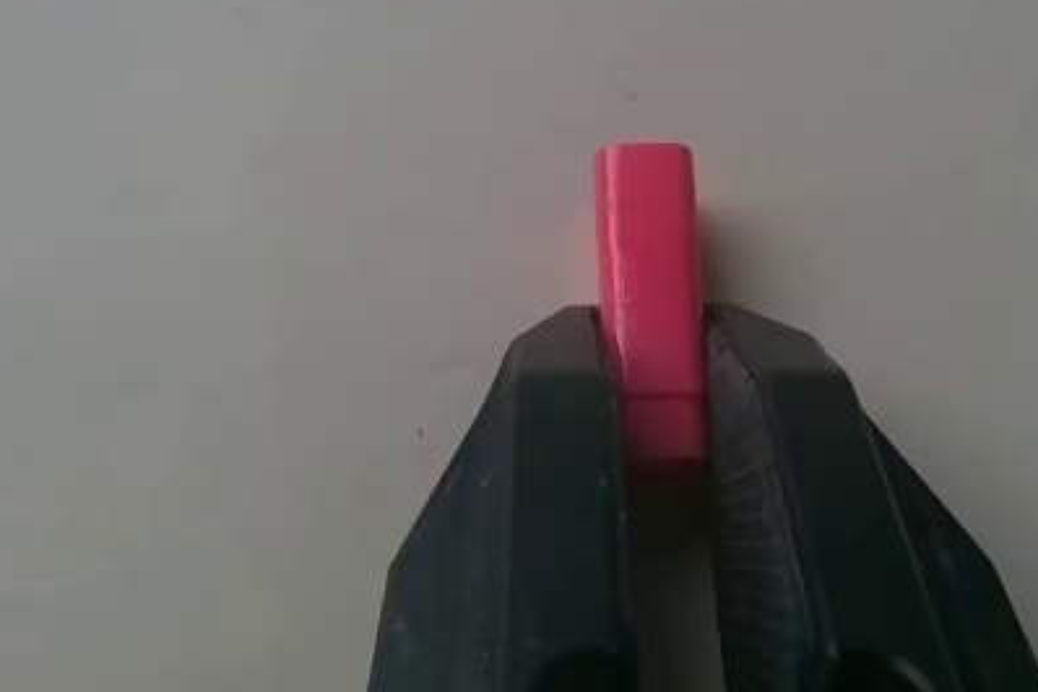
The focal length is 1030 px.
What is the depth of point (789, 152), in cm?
11.3
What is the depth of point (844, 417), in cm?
7.4
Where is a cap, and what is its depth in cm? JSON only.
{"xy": [651, 297], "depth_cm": 9.5}
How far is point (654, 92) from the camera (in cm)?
11.7
